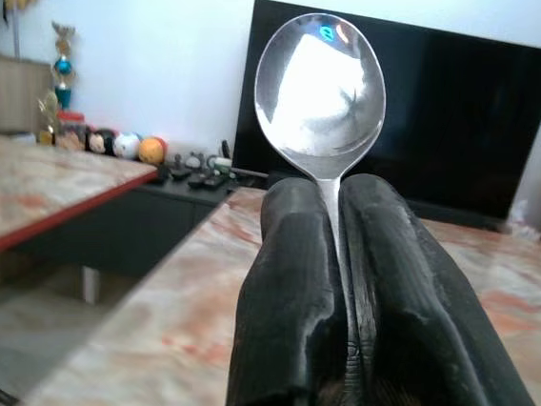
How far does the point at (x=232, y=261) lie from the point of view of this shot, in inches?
around 19.0 in

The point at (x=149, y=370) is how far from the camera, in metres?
around 0.288 m

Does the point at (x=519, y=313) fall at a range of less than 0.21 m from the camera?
no

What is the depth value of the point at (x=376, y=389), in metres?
around 0.069 m

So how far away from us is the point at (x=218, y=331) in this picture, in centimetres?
around 34.4 cm

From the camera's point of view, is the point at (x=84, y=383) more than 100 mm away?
yes

